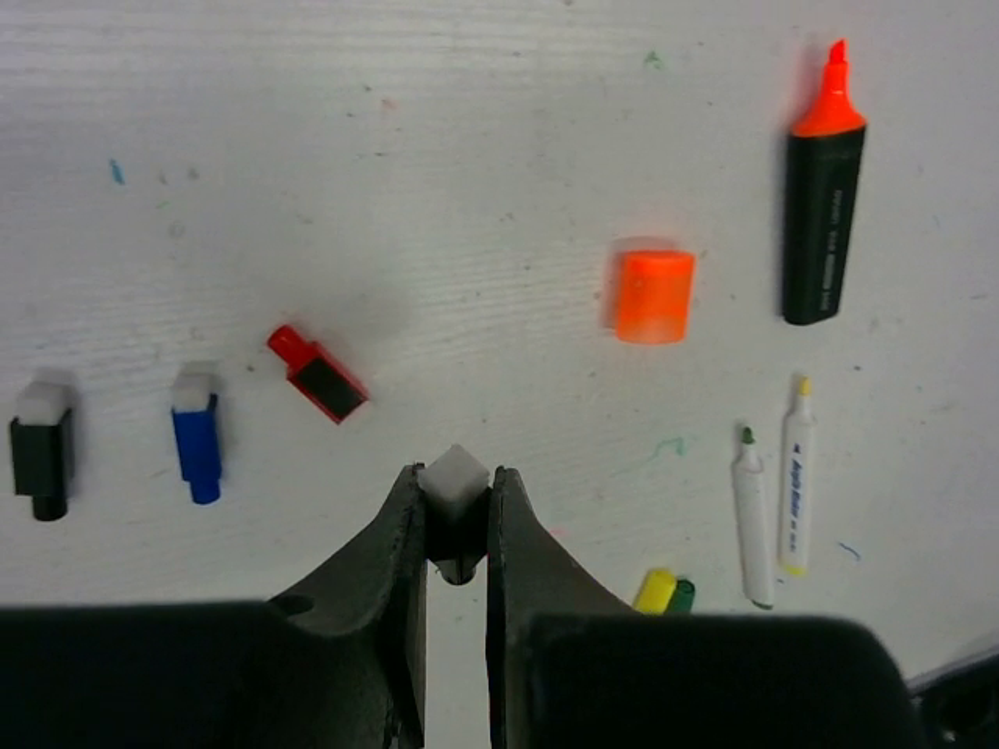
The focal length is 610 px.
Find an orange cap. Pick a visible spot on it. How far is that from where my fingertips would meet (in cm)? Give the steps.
Where the fingertips would meet: at (475, 480), depth ≈ 14.8 cm
Orange cap: at (657, 276), depth ≈ 20.7 cm
Forward = object depth − fingertip depth = 20.7 − 14.8 = 5.9 cm
Right of the fingertips ≈ 5.9 cm
Down from the fingertips ≈ -5.9 cm
Distance = √(forward² + right² + down²) = √(5.9² + 5.9² + (-5.9)²) = 10.2 cm
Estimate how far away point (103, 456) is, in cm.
18.5
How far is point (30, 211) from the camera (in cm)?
15.6
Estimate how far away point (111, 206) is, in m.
0.161
